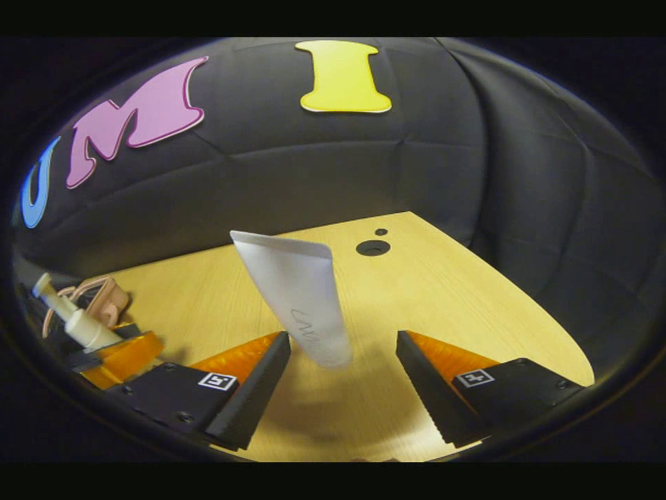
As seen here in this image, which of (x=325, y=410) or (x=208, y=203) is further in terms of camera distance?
(x=208, y=203)

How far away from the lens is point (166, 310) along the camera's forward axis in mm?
224

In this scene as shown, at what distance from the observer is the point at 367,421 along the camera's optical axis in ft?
0.314

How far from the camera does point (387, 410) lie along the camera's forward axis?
0.102 meters

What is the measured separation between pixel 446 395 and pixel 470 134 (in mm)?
546

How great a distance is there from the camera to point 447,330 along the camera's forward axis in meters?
0.165

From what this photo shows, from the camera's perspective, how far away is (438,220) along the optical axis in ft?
1.608

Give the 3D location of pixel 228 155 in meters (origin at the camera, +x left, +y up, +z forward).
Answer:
(0.173, 0.184, 0.279)

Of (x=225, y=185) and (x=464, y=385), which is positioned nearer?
(x=464, y=385)

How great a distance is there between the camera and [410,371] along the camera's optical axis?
100 millimetres

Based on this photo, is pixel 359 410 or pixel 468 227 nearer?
pixel 359 410

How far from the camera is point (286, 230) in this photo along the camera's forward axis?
1.377 ft

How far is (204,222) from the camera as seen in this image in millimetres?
352

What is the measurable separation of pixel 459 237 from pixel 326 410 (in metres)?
0.620

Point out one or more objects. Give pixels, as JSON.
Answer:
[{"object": "white tube", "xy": [302, 305]}]

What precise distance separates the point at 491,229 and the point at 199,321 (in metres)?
0.706

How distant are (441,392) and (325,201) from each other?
1.253ft

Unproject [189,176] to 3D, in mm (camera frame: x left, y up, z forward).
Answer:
(253, 155, 277)
